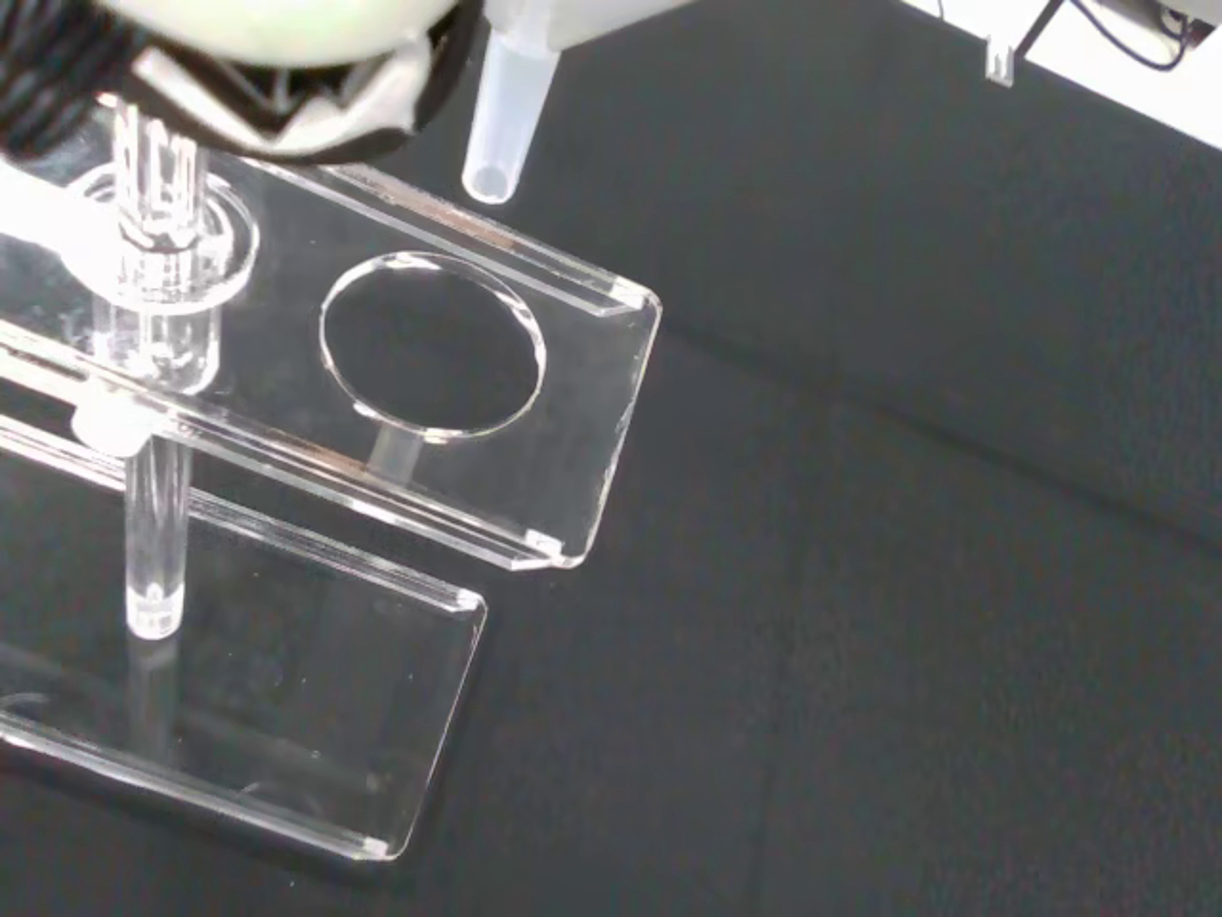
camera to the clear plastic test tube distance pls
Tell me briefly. That's 21.2 cm.
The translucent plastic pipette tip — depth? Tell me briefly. 23.3 cm.
